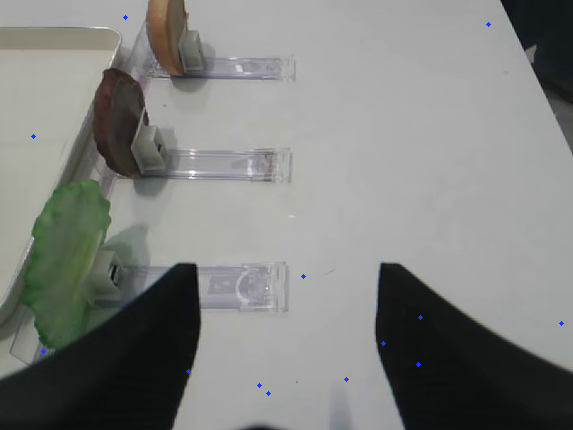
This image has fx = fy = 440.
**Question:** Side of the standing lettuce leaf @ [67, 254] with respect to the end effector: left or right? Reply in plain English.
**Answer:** To center on the standing lettuce leaf @ [67, 254], the arm must translate left.

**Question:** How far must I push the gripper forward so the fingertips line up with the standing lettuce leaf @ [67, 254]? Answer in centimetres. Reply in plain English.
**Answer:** Along where the gripper points, the separation between its tips and the standing lettuce leaf @ [67, 254] is 14.5cm.

